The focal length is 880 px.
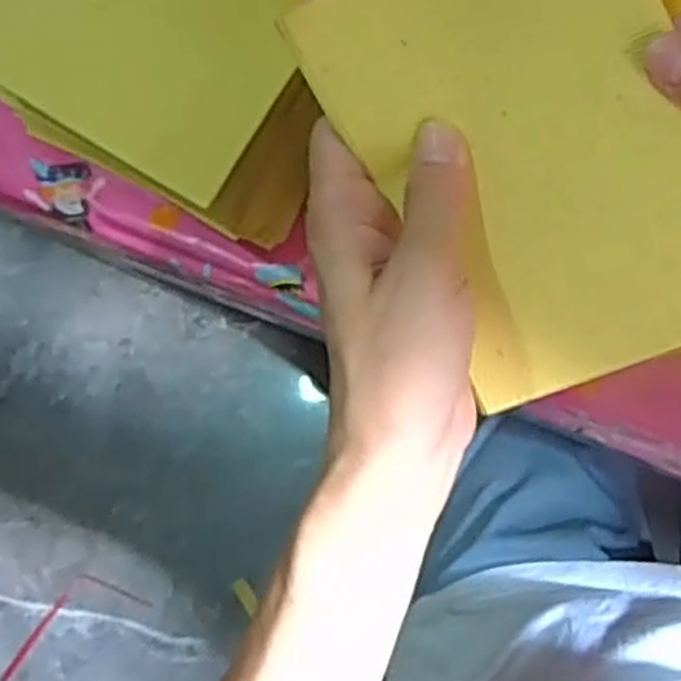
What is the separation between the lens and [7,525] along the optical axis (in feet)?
4.19

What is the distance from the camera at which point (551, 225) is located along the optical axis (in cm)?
30.2

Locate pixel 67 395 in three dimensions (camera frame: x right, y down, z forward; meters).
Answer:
(-0.356, 0.067, 1.290)

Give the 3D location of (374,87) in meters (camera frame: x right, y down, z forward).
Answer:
(0.012, -0.087, 0.295)

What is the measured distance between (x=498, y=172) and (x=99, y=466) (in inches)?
41.73

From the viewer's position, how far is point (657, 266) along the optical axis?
11.60 inches

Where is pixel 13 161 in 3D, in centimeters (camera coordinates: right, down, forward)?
(-18.2, -10.4, 53.3)

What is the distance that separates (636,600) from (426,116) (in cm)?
41.9

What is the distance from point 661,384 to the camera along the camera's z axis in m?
0.45

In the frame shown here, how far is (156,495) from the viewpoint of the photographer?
49.99 inches

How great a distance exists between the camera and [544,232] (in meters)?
0.30

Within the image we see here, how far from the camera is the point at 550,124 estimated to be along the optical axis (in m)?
0.29

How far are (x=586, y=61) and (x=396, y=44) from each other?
0.06 m

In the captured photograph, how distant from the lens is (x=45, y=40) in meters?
0.42

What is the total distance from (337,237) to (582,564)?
1.309ft

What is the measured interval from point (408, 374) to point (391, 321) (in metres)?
0.02

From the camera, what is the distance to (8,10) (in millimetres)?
423
